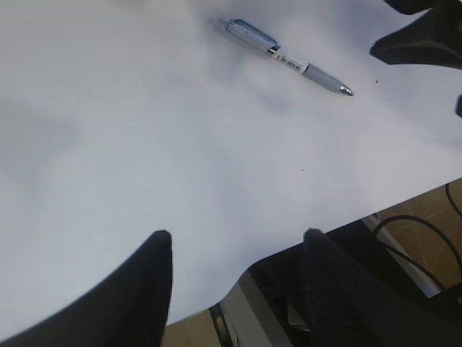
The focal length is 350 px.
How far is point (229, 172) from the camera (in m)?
0.342
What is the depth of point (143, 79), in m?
0.322
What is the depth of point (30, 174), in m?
0.312
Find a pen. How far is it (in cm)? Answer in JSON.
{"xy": [238, 28], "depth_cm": 32.8}
